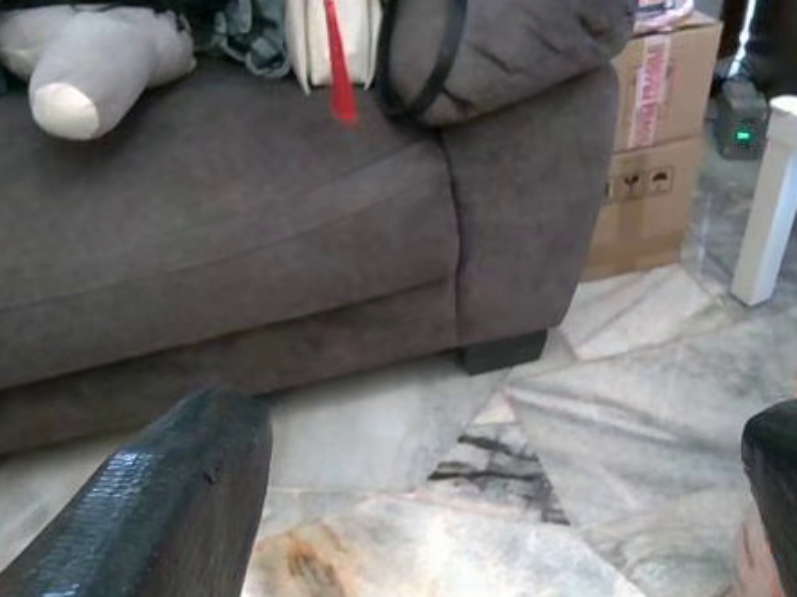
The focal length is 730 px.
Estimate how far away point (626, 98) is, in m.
1.093
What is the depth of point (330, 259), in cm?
86.8
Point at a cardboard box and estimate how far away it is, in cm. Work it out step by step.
Location: (662, 67)
Edges: (667, 33), (669, 141)
Size in the image = √((669 − 667)² + (141 − 33)²) = 108 px
Real size ≈ 16.2 cm
Distance = focal length × real size ÷ size in the image = 730 × 16.2 ÷ 108 = 109.5 cm
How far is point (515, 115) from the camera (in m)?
0.851
